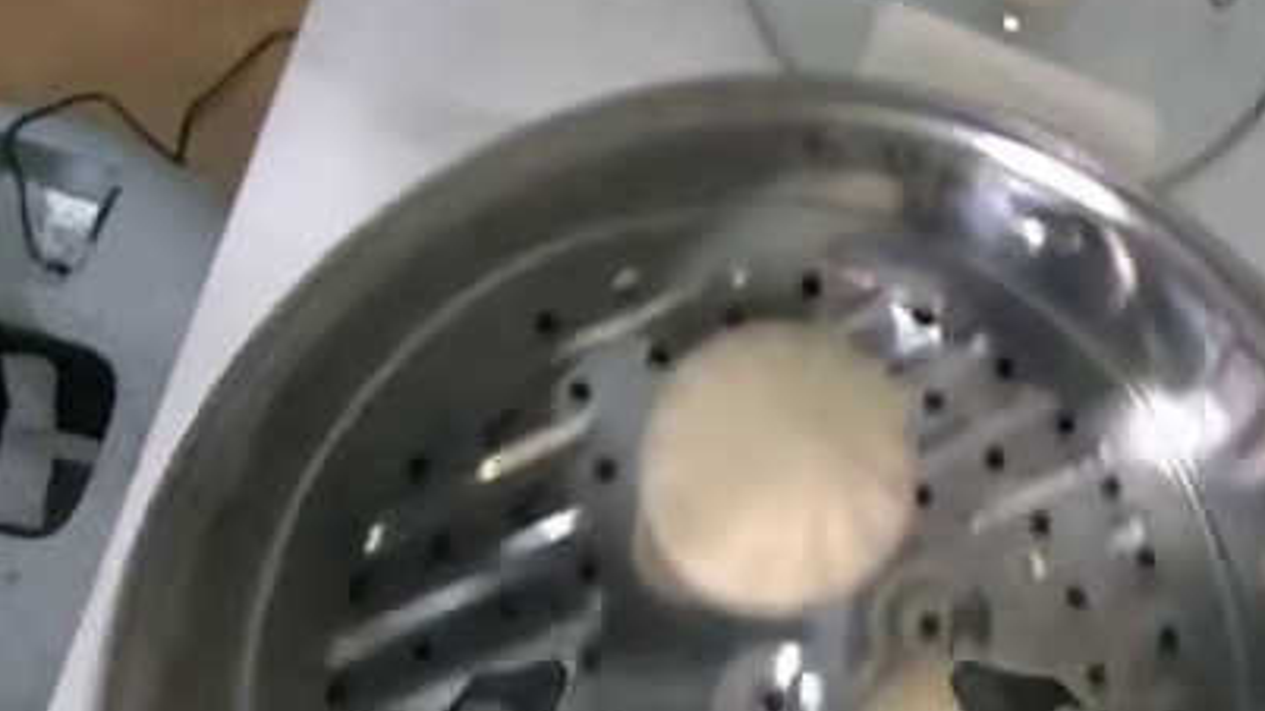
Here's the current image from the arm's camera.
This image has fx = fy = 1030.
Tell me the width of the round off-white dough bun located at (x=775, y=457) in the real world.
Close to 7.0 centimetres.
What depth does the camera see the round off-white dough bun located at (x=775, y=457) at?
Approximately 25.1 centimetres.
